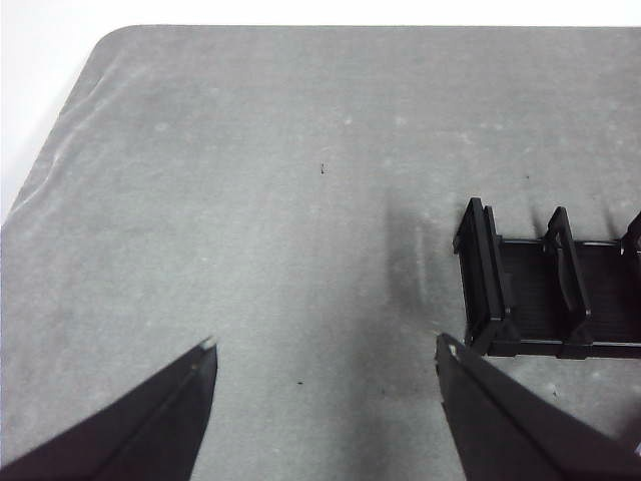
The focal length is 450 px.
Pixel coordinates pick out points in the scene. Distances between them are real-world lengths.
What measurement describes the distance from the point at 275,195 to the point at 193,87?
0.227 meters

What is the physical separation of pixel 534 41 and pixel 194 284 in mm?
576

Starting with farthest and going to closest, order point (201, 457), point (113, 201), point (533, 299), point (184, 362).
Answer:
point (113, 201) > point (533, 299) > point (201, 457) > point (184, 362)

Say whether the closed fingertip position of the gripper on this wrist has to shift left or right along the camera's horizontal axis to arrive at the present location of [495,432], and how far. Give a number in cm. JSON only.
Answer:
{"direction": "right", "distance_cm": 3.1}

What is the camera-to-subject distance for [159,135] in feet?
1.883

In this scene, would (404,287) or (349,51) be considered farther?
(349,51)

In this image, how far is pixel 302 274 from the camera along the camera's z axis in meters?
0.461

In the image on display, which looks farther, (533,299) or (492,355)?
(533,299)

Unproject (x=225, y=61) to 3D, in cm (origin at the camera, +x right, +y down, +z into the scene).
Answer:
(-14.6, -25.6, 65.1)

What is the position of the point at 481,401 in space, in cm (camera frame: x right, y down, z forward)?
(3.1, 3.2, 9.2)

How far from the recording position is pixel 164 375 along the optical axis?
100 mm

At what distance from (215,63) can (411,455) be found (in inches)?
21.94

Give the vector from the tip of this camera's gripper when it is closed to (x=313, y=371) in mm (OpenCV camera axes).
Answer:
(-14, 87, 284)

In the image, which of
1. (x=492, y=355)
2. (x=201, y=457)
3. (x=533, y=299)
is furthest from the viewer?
(x=533, y=299)

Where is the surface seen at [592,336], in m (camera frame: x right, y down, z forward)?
(0.232, 0.084, 0.402)

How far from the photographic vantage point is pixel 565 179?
0.518 m

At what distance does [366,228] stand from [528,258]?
166 mm

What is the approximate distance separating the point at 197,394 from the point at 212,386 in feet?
0.040

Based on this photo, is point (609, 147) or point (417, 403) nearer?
point (417, 403)

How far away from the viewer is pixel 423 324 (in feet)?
1.406

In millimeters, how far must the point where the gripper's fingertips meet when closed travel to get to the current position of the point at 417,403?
298

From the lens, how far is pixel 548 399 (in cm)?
38.9

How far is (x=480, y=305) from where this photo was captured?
387mm

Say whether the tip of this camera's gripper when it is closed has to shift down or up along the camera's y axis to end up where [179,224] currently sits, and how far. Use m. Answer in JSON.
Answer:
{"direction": "up", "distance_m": 0.047}

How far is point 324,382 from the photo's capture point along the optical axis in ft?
1.317

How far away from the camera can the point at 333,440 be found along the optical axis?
0.376 meters

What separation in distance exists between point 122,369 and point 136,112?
0.345 m
